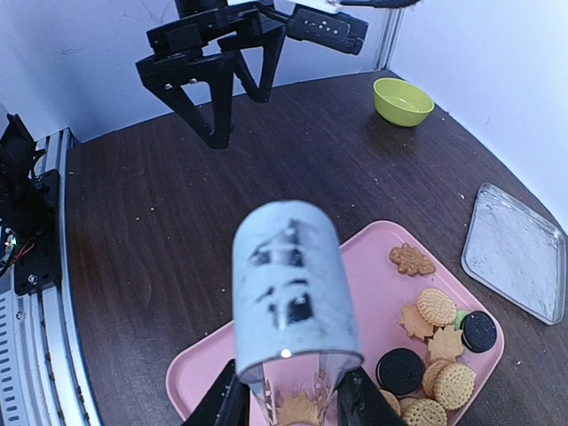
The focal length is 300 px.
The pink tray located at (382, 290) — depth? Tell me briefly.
Looks like 11.8 in.
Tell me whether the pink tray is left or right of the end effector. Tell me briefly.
Right, judging by the image.
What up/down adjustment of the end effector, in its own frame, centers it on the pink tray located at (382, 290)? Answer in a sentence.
Move 4.4 in down.
